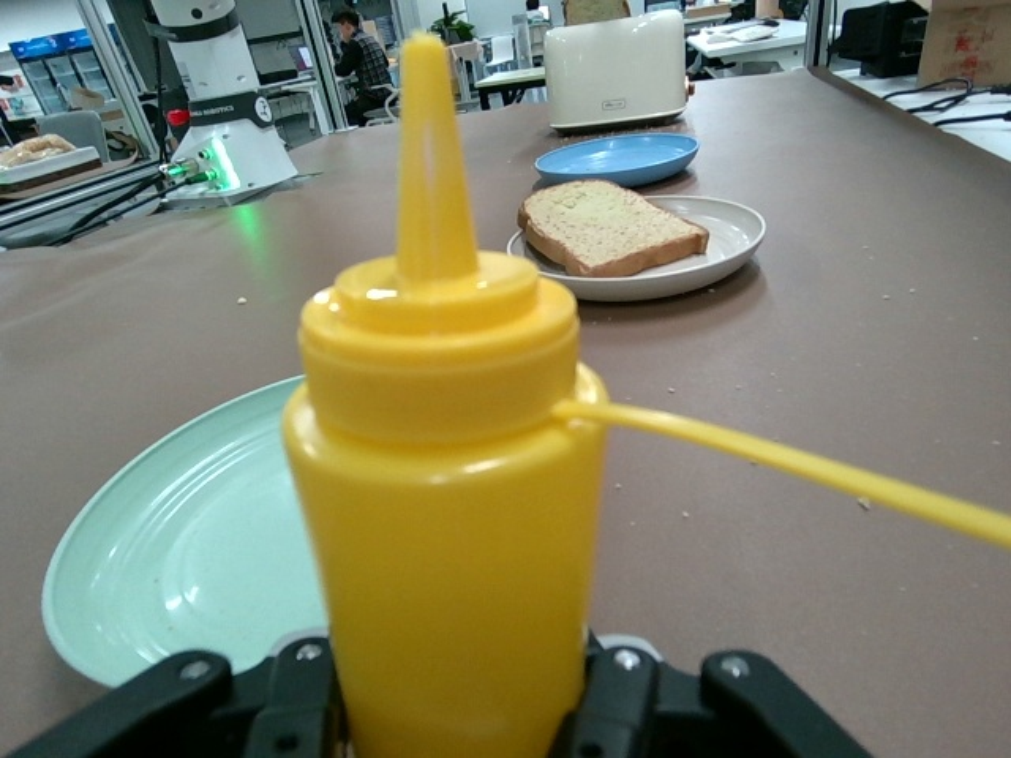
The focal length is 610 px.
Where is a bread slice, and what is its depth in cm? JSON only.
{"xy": [594, 228], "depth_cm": 48.6}
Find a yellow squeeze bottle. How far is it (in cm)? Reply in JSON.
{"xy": [451, 493], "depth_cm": 7.7}
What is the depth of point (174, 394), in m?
0.41
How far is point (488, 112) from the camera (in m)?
1.45
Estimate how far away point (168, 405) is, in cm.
40.0
